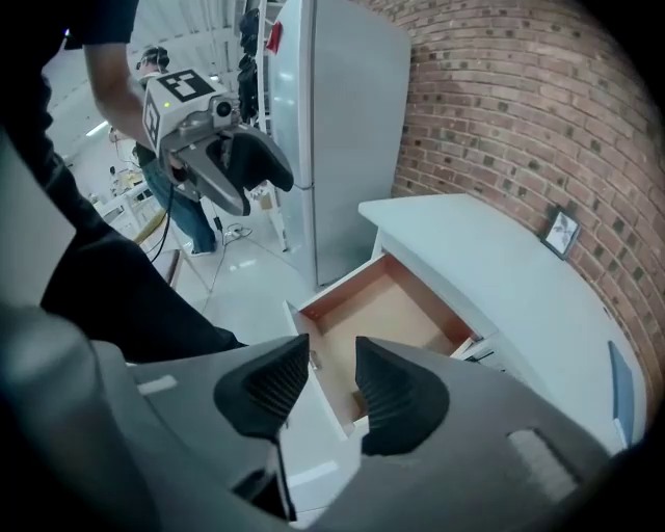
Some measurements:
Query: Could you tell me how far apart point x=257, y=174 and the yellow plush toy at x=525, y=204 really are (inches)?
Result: Not in the image
Query: Where in the image can you see the open drawer?
Result: x=389, y=307
